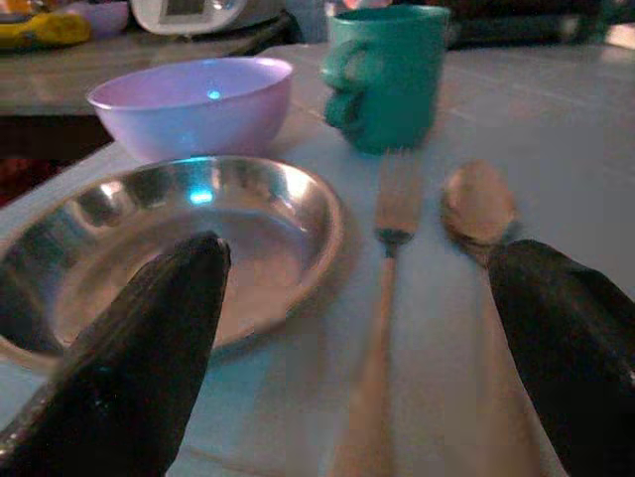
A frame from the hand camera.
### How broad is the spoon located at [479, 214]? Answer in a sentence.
For the spoon located at [479, 214], the width is 4.6cm.

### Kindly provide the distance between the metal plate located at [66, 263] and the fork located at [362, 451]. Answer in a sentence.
Measured point to point, the metal plate located at [66, 263] and the fork located at [362, 451] are 16.6cm apart.

